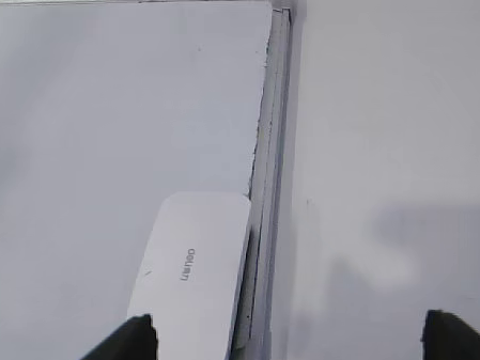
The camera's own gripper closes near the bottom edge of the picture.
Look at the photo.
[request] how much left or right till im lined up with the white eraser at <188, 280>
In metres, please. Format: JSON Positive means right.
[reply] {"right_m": -0.056}
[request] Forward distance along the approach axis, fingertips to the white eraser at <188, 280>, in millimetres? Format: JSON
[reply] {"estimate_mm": 179}
